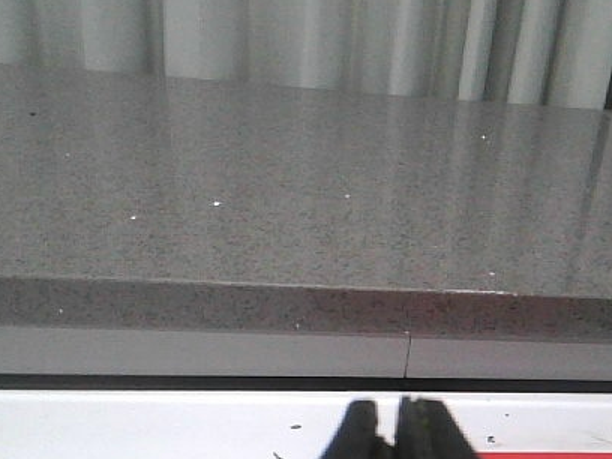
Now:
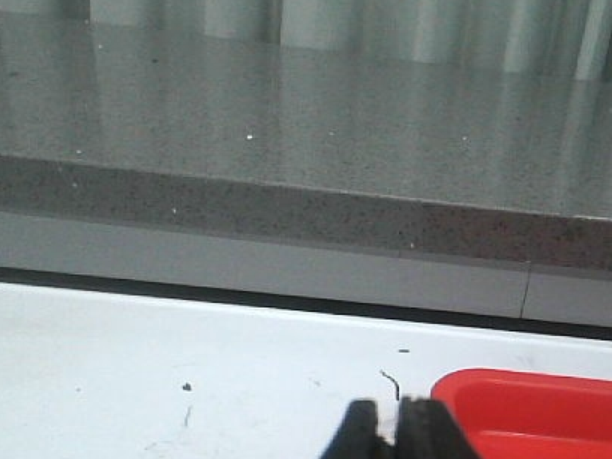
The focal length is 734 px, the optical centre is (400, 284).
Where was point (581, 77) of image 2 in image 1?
[463, 97]
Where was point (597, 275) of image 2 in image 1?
[470, 338]
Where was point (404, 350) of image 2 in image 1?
[296, 426]
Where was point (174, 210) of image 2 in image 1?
[61, 310]
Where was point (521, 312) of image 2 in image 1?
[404, 372]
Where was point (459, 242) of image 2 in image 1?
[342, 319]
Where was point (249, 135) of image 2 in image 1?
[134, 216]
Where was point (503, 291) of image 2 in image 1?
[386, 357]
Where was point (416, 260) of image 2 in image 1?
[302, 337]
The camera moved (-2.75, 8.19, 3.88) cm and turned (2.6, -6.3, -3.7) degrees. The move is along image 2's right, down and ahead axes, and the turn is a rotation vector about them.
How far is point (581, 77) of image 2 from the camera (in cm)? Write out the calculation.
Match in image 1: (463, 97)
Lens distortion: small
Corrected for the turn = (463, 97) rotated by (-2.6, 6.3, 3.7) degrees = (555, 136)
Parallax in y = 136 - 77 = 59 px
Pixels from centre = 136 - 284 = -148 px
Depth = (focal length × move down - pixels from centre × move ahead) / parallax = (734 × 8.19 - (-148) × 3.88) / 59 = (6011.46 - (-574.24)) / 59 = 6585.7 / 59 = 111.6 cm
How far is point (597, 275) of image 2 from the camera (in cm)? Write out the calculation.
Match in image 1: (470, 338)
Lens distortion: small
Corrected for the turn = (470, 338) rotated by (-2.6, 6.3, 3.7) degrees = (548, 380)
Parallax in y = 380 - 275 = 105 px
Pixels from centre = 380 - 284 = 96 px
Depth = (focal length × move down - pixels from centre × move ahead) / parallax = (734 × 8.19 - 96 × 3.88) / 105 = (6011.46 - 372.48) / 105 = 5638.98 / 105 = 53.7 cm
